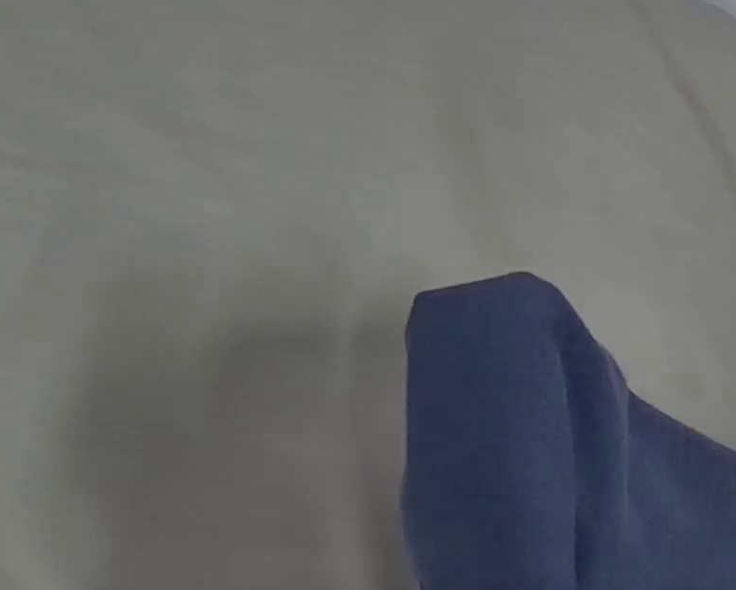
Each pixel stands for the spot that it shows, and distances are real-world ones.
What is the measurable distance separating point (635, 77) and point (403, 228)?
0.314m

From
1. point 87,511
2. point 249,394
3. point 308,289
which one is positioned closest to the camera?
point 87,511

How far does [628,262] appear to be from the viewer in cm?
27.9

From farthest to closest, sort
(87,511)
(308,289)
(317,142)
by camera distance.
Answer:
(317,142) → (308,289) → (87,511)

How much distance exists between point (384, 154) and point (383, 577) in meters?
0.199

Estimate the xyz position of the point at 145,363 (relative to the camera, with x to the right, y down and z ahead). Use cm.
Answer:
(-8.5, 2.3, 19.6)

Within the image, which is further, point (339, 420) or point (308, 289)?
point (308, 289)

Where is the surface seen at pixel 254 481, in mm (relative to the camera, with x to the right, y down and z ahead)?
(-41, 63, 181)

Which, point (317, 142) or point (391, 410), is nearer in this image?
point (391, 410)

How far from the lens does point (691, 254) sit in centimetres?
29.9

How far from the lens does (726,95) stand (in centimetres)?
47.5

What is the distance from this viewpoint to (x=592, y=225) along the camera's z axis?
0.940 ft

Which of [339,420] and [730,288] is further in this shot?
[730,288]

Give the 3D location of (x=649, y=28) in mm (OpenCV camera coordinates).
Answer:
(297, -319, 519)

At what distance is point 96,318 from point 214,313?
0.048 meters

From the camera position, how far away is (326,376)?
0.679ft

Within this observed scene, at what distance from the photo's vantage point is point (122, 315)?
205mm

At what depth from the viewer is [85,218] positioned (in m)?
0.224

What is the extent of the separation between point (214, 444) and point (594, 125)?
0.314 metres

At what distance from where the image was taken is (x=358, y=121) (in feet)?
0.944

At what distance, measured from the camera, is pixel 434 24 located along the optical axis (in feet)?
1.204

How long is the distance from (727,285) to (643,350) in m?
0.108

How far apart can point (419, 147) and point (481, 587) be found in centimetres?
23.4
